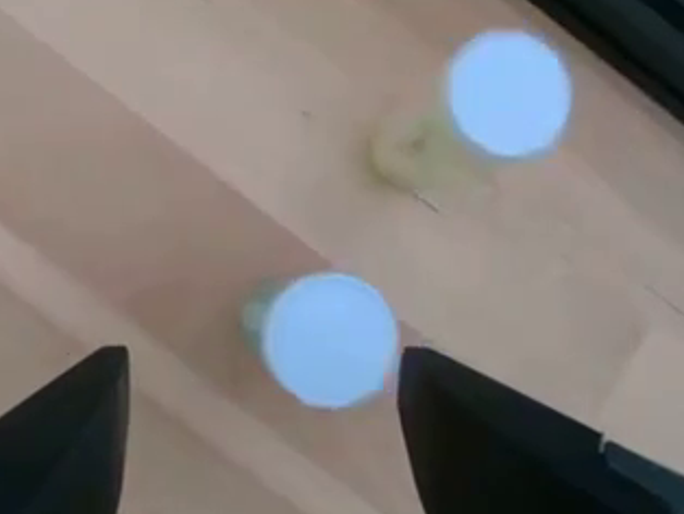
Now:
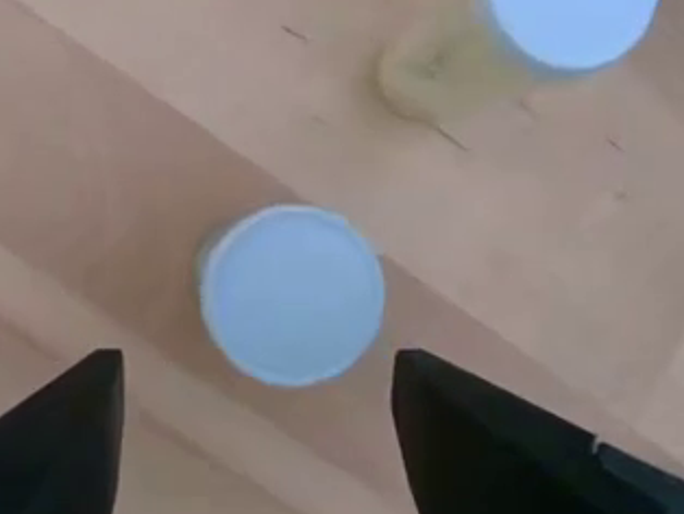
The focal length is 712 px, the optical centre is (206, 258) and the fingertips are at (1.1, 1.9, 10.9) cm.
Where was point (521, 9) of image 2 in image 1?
[474, 112]
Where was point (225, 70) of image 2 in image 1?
[251, 142]
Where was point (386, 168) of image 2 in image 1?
[379, 227]
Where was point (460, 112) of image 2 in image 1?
[435, 183]
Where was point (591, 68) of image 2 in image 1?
[522, 156]
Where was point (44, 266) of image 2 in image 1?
[101, 293]
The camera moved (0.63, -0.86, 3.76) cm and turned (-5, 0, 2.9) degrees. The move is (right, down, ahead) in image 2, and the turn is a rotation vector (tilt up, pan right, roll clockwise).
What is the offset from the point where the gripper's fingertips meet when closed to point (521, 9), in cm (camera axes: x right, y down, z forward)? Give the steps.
Same point in image 1: (474, 112)
Lens distortion: small
Corrected for the turn = (474, 112) rotated by (5, 0, -2.9) degrees = (471, 32)
Parallax in x = 471 - 521 = -50 px
Pixels from centre = 471 - 206 = 265 px
Depth = (focal length * move right - pixels from centre * move ahead) / parallax = (712 * 0.63 - 265 * 3.76) / (-50) = (448.56 - 996.4) / (-50) = -547.84 / (-50) = 11.0 cm
Right of the camera = (x - centre x) * depth / focal length = (521 - 206) * 11.0 / 712 = 4.9 cm
Down from the camera = (y - centre y) * depth / focal length = (9 - 258) * 11.0 / 712 = -3.8 cm
Offset = (right, down, depth) - fingertips = (4.9, -3.8, 11.0) - (1.1, 1.9, 10.9) = (3.8, -5.7, 0.1) cm
Between the fingers? no
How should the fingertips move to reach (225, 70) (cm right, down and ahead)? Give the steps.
Same point in image 1: (251, 142)
Lens distortion: small
Corrected for the turn = (251, 142) rotated by (5, 0, -2.9) degrees = (244, 75)
Parallax in x = 244 - 225 = 19 px
Pixels from centre = 244 - 206 = 38 px
Depth = (focal length * move right - pixels from centre * move ahead) / parallax = (712 * 0.63 - 38 * 3.76) / 19 = (448.56 - 142.88) / 19 = 305.68 / 19 = 16.1 cm
Right of the camera = (x - centre x) * depth / focal length = (225 - 206) * 16.1 / 712 = 0.4 cm
Down from the camera = (y - centre y) * depth / focal length = (70 - 258) * 16.1 / 712 = -4.3 cm
Offset = (right, down, depth) - fingertips = (0.4, -4.3, 16.1) - (1.1, 1.9, 10.9) = (-0.7, -6.2, 5.2) cm
Between the fingers? no
